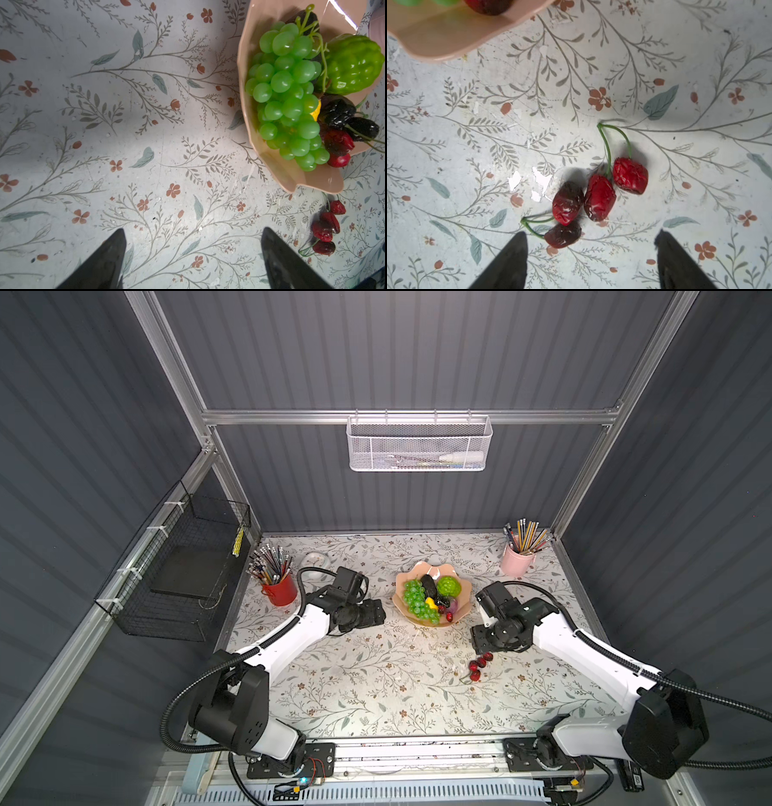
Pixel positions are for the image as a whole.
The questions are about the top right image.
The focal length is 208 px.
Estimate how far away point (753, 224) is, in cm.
18.4
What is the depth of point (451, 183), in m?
0.19
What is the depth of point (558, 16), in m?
0.16
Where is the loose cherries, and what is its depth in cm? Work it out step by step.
Location: (599, 196)
Opposite edges: (551, 245), (631, 146)
Apparent span = sqrt((631 - 551)^2 + (245 - 146)^2) = 127 px
Real span ≈ 9.9 cm
Depth = focal length * real span / apparent span = 208 * 9.9 / 127 = 16.2 cm
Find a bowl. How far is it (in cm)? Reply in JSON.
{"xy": [421, 38], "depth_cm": 11.3}
